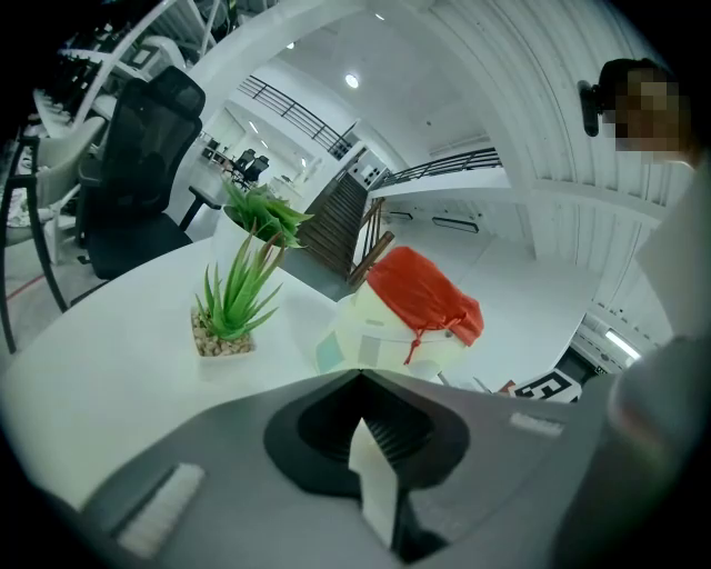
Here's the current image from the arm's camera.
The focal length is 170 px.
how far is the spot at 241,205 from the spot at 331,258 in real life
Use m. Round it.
3.0

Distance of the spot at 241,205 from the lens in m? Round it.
0.2

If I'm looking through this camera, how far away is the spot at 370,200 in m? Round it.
4.7

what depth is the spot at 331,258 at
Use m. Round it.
3.1

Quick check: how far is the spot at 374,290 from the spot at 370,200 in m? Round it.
5.2

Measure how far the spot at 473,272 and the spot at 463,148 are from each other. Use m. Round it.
3.2

